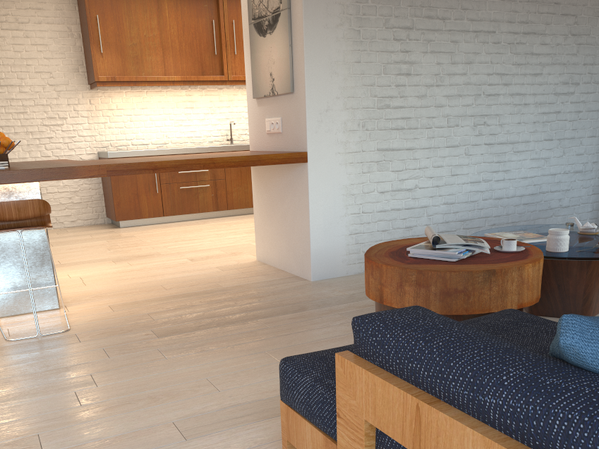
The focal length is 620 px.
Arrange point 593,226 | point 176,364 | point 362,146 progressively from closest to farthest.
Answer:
point 176,364, point 593,226, point 362,146

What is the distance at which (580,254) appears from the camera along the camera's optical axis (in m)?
3.11

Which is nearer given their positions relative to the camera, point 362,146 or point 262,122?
point 362,146

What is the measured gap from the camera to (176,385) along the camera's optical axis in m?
2.65

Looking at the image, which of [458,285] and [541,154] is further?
[541,154]

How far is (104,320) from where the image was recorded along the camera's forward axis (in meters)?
3.72

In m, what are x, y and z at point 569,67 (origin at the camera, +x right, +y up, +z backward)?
(2.24, 1.28, -5.45)

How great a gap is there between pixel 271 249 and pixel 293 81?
134 centimetres

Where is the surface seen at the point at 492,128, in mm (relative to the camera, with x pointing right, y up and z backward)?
(1536, 746, -5142)

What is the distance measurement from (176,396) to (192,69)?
6.24 metres

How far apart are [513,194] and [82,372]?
3.90m

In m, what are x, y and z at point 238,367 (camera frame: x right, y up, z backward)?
(-0.29, -0.67, -2.85)

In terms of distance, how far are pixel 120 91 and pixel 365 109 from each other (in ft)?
14.9

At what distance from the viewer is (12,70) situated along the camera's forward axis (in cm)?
751

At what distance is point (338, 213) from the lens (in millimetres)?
4557

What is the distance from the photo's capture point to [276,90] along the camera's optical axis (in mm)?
4652

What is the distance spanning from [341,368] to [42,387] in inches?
70.9

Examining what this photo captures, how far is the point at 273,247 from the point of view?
5.05 m

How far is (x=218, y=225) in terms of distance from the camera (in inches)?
300

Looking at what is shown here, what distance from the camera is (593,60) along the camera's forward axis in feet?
18.3

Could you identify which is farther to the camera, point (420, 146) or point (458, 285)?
point (420, 146)

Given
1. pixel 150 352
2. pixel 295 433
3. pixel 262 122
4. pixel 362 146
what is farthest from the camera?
pixel 262 122

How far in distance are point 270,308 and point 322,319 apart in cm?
42
